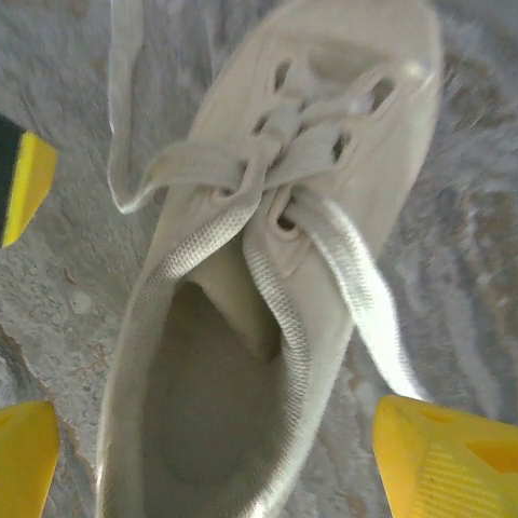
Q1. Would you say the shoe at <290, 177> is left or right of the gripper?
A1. Right.

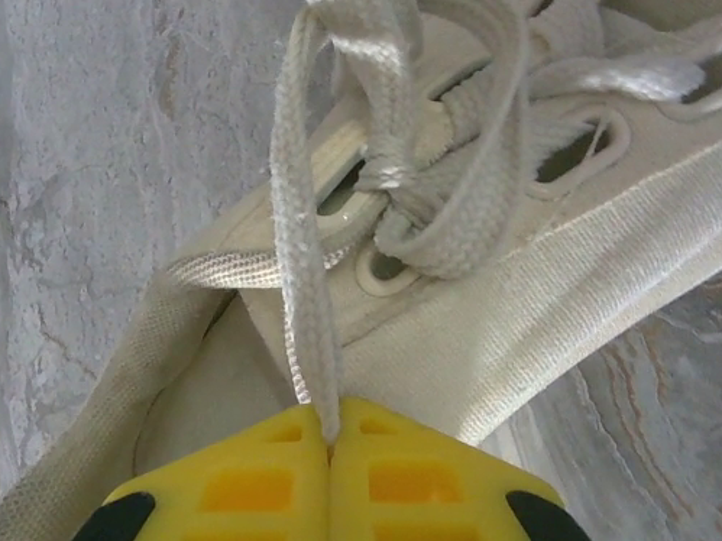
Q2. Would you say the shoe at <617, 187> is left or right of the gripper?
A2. Right.

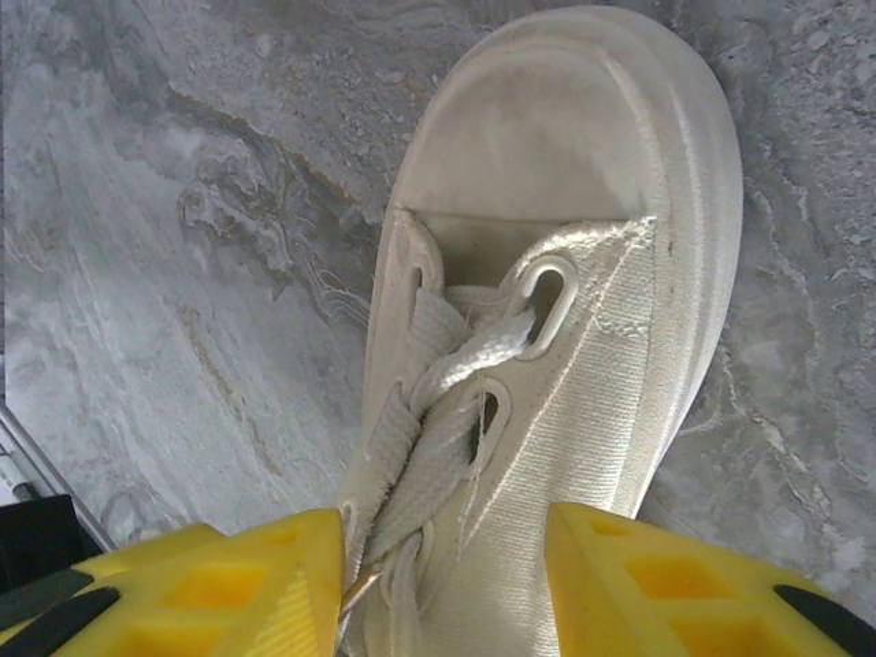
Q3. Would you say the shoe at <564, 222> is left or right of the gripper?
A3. Right.

